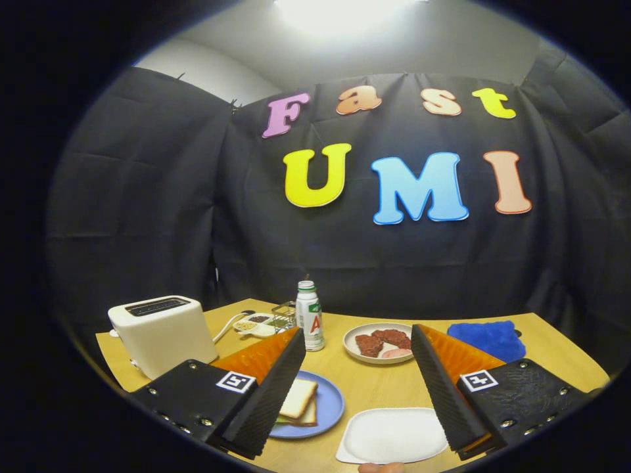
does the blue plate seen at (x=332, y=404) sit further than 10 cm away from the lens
yep
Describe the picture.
A gripper reaches over a table set with a toaster, bread and other food, in front of a black curtain with colourful letters on it.
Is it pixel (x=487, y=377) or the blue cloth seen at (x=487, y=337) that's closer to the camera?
pixel (x=487, y=377)
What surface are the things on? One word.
Table
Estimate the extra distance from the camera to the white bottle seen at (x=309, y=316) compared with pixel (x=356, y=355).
8.4 cm
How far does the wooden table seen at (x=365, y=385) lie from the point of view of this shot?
29.3 cm
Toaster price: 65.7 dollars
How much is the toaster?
The toaster costs 65.7 dollars.
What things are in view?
There is a toaster, a bottle, plates with food, a white tray, a blue cloth, colourful letters and a two-jawed gripper.
